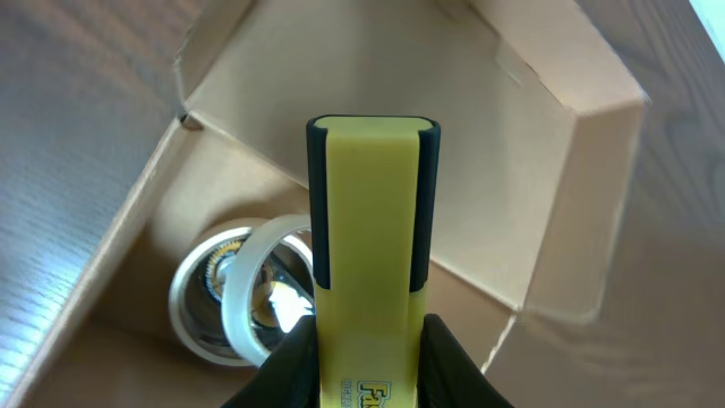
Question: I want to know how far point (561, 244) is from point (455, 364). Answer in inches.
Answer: Approximately 12.6 inches.

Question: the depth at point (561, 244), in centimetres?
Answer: 34.0 centimetres, roughly.

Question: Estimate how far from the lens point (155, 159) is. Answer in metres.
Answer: It's 0.211 metres away.

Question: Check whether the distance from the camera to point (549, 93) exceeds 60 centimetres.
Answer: No

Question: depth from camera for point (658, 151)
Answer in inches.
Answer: 14.3 inches from the camera.

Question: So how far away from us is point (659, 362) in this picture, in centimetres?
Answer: Its depth is about 43.8 centimetres.

